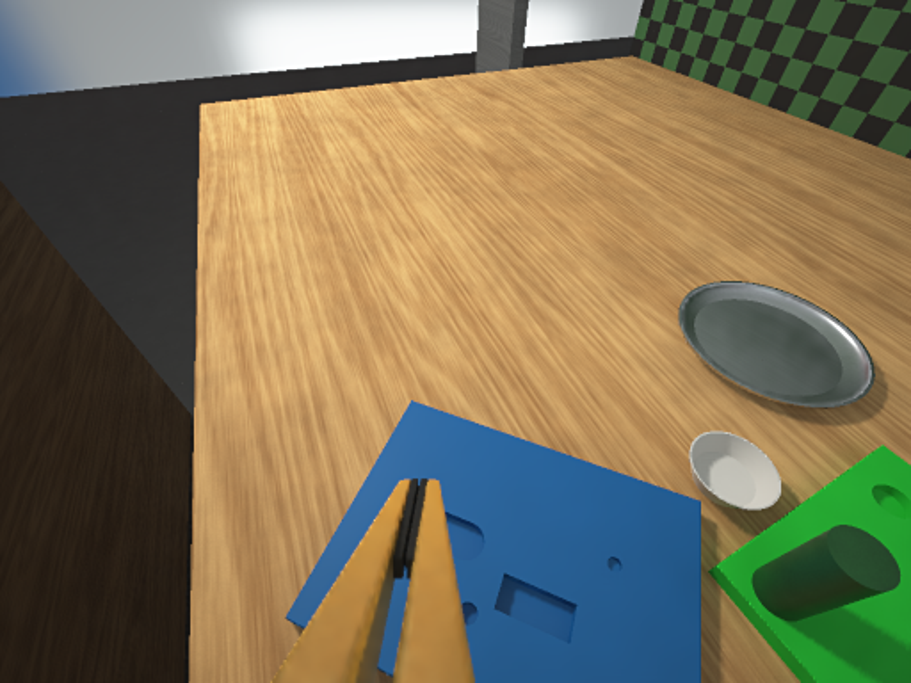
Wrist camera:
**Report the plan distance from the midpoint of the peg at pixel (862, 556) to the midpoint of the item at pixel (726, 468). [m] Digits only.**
0.065

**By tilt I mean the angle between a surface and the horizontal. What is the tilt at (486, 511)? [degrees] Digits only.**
0

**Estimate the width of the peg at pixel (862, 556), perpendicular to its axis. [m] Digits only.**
0.025

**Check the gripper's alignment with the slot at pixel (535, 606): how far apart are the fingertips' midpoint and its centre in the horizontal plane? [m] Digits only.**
0.050

